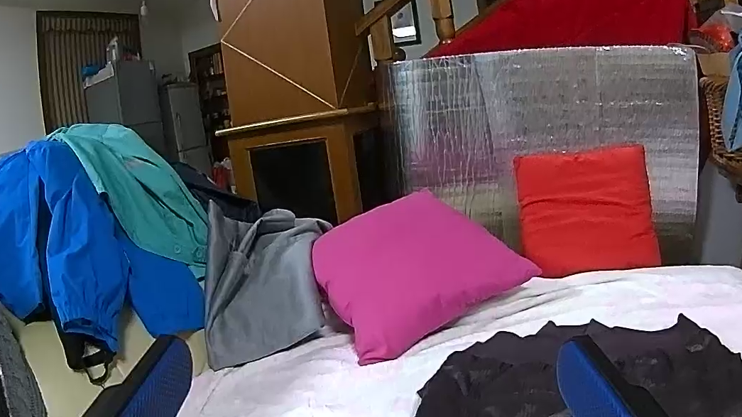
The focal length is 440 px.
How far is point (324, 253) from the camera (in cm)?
92.1
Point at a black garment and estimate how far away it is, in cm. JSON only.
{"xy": [491, 416], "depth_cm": 50.2}
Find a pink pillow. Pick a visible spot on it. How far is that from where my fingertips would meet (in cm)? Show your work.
Where the fingertips would meet: at (369, 325), depth ≈ 13.1 cm
Pink pillow: at (408, 266), depth ≈ 84.3 cm
Forward = object depth - fingertip depth = 84.3 - 13.1 = 71.2 cm
Right of the fingertips ≈ 7.5 cm
Down from the fingertips ≈ 7.1 cm
Straight-line distance = √(forward² + right² + down²) = √(71.2² + 7.5² + 7.1²) = 71.9 cm
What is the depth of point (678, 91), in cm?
100.9
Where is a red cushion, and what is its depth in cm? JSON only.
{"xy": [582, 204], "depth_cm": 110.4}
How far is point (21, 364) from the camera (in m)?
0.476
